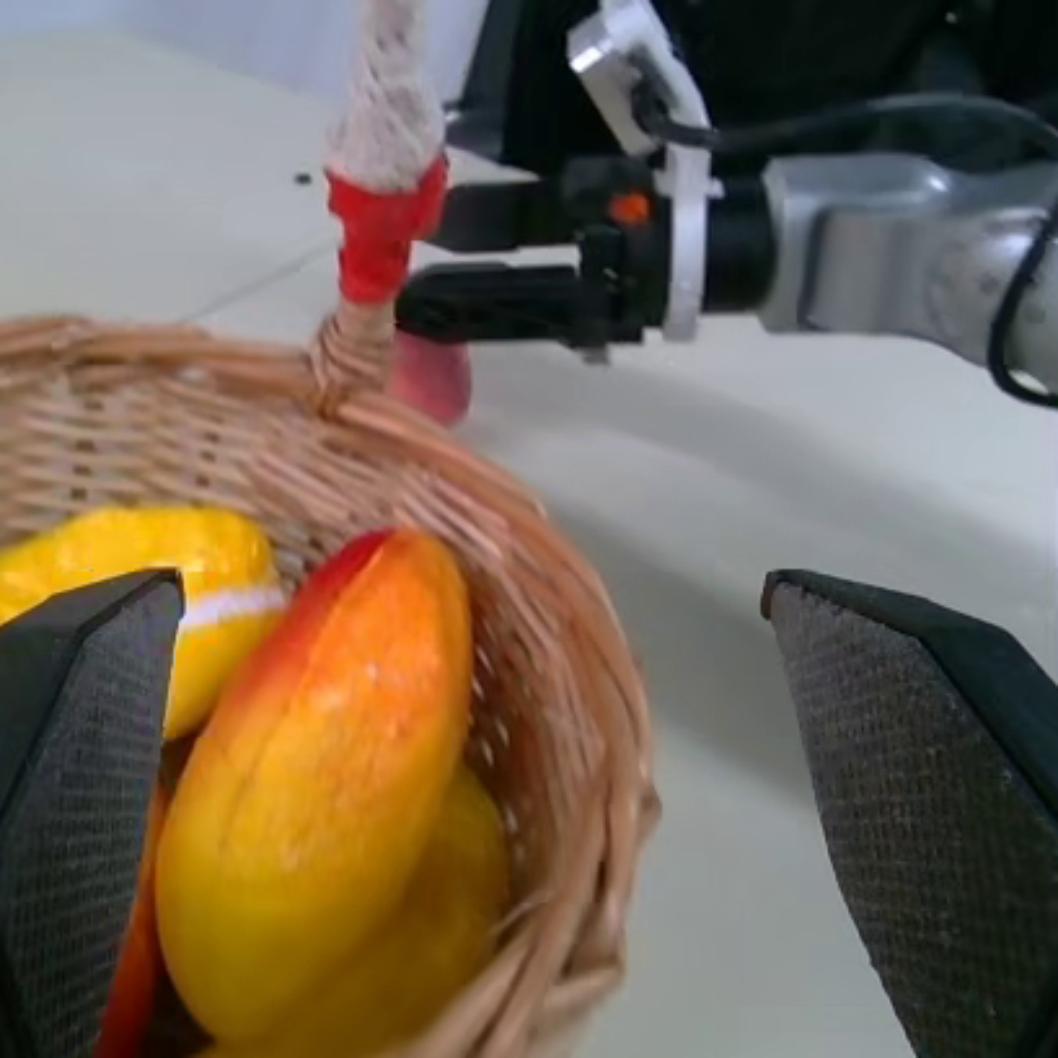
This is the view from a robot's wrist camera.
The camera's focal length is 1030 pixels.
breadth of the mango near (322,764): 0.048 metres
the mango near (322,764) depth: 0.187 metres
